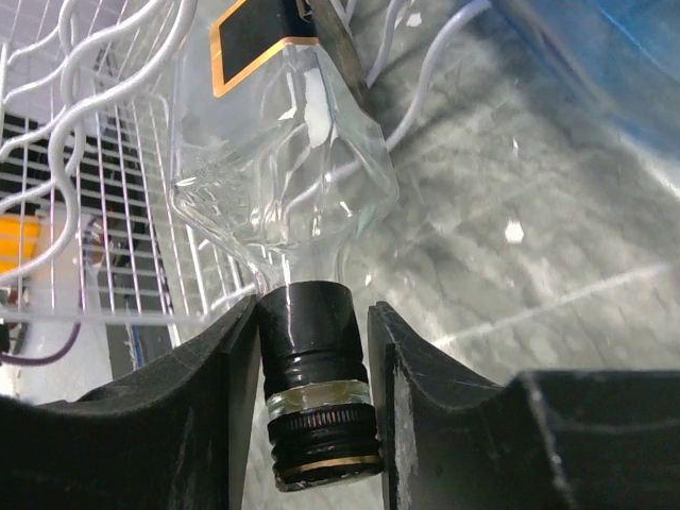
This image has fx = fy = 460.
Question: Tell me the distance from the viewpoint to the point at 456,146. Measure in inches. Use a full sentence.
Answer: From the lens, the point at 456,146 is about 7.1 inches away.

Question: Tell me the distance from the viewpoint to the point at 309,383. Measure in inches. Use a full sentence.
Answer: From the lens, the point at 309,383 is about 4.6 inches away.

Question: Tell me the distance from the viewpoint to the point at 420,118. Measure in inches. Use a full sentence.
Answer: From the lens, the point at 420,118 is about 7.7 inches away.

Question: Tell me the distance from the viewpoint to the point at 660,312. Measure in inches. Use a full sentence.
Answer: From the lens, the point at 660,312 is about 4.8 inches away.

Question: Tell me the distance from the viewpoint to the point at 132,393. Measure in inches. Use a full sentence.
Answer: From the lens, the point at 132,393 is about 2.8 inches away.

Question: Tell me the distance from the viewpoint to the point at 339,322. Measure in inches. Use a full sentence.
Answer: From the lens, the point at 339,322 is about 5.0 inches away.

